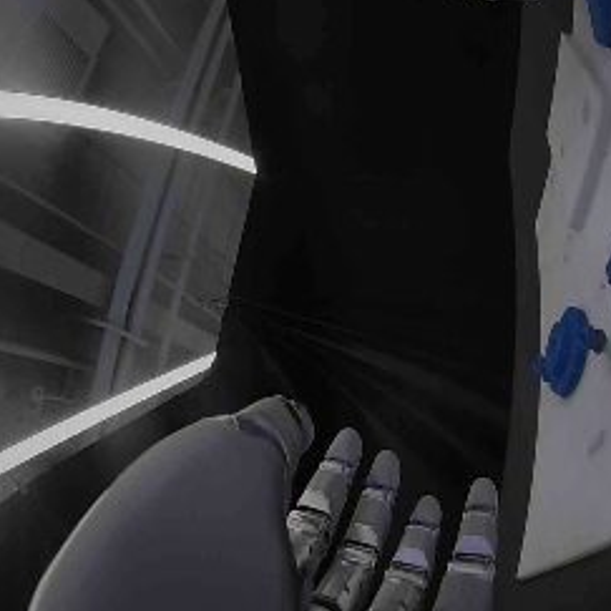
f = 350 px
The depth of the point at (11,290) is one hundred sixty centimetres.
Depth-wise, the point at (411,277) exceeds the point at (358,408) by nineteen centimetres.
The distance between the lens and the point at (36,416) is one hundred eighty-three centimetres.
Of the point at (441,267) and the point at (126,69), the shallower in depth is the point at (441,267).
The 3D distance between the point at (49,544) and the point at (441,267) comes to one hundred thirty-five centimetres.
